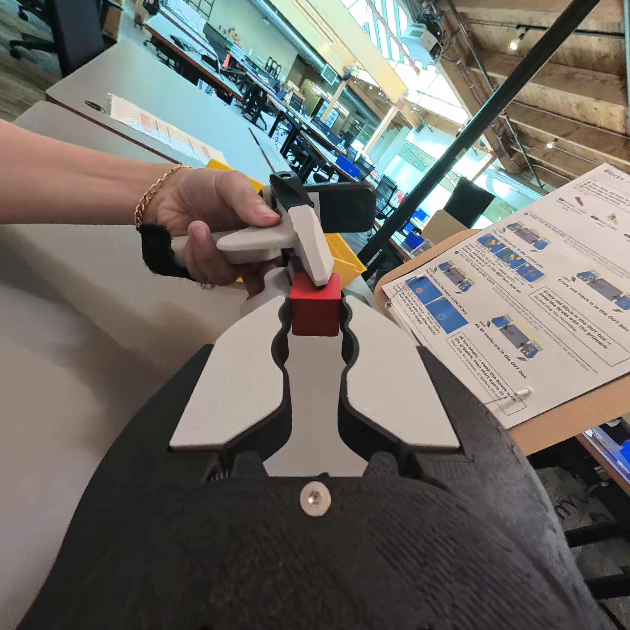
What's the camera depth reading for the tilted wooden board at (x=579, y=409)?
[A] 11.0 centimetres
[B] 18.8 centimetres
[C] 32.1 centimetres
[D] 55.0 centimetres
[C] 32.1 centimetres

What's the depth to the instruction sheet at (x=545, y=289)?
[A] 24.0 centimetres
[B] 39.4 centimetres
[B] 39.4 centimetres

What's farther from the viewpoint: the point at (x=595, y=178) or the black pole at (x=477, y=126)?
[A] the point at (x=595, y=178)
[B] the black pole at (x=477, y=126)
[B] the black pole at (x=477, y=126)

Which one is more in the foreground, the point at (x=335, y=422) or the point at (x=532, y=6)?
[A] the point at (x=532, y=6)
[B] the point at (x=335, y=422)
[B] the point at (x=335, y=422)

